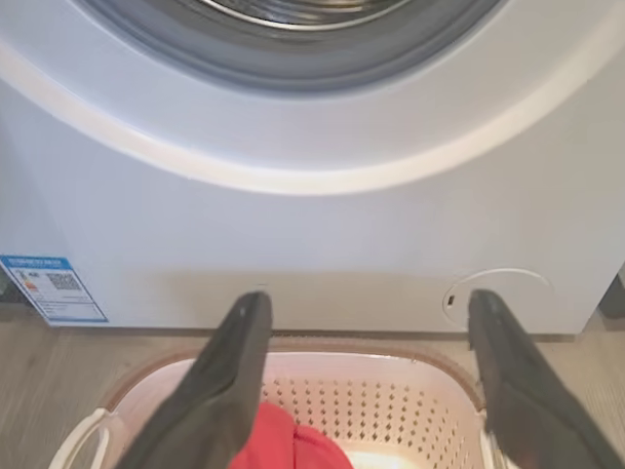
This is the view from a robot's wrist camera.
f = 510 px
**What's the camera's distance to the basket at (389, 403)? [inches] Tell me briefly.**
Seen from the camera, the basket at (389, 403) lies at a depth of 17.0 in.

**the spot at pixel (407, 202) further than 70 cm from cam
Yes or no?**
no

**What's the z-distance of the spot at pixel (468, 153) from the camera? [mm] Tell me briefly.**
The z-distance from the camera to the spot at pixel (468, 153) is 370 mm.

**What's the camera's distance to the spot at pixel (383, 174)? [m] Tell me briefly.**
In this image, the depth of the spot at pixel (383, 174) is roughly 0.400 m.

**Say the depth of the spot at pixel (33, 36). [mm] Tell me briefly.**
Along the camera's viewing axis, the spot at pixel (33, 36) is 357 mm out.

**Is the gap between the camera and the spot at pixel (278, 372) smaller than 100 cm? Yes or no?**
yes

